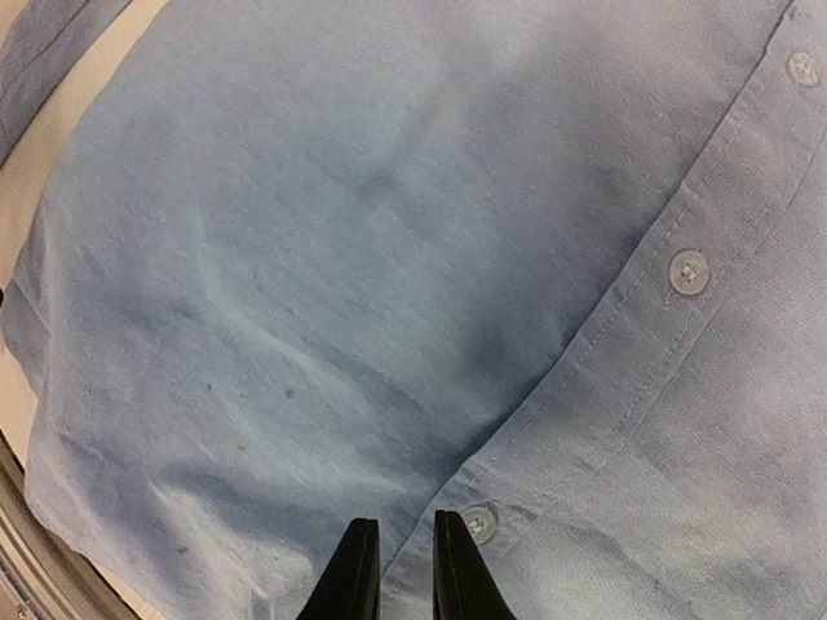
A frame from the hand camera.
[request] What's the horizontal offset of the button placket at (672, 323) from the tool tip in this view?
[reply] Right by 0.071 m
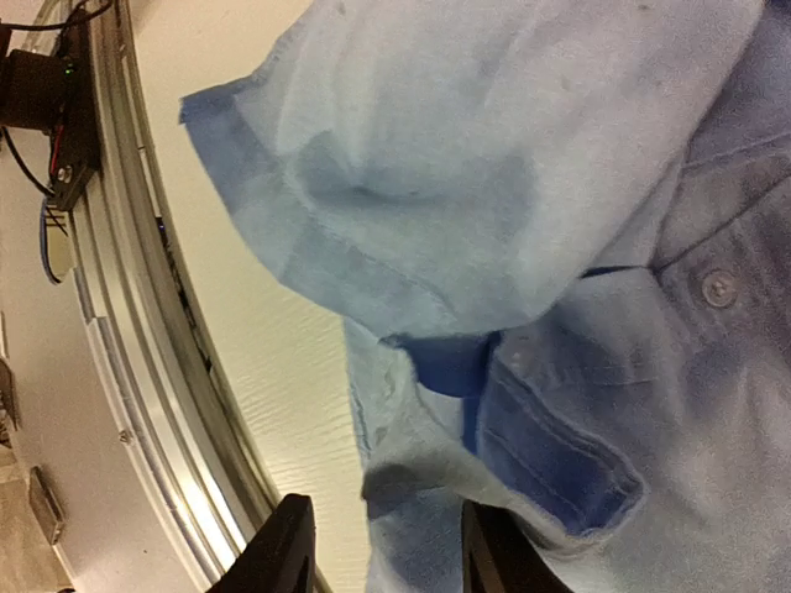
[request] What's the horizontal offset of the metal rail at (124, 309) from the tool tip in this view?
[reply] Left by 0.165 m
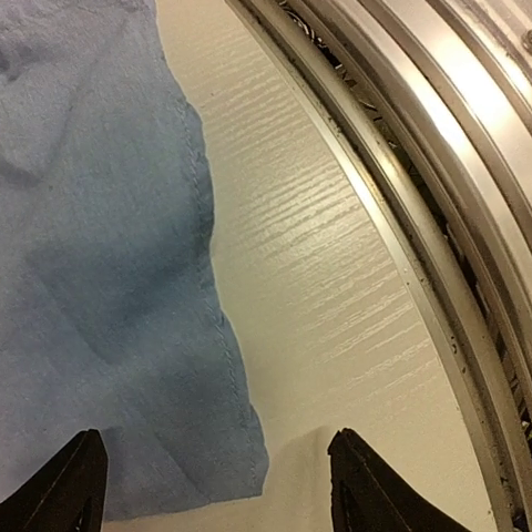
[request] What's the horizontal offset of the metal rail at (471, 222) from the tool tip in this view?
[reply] Right by 0.089 m
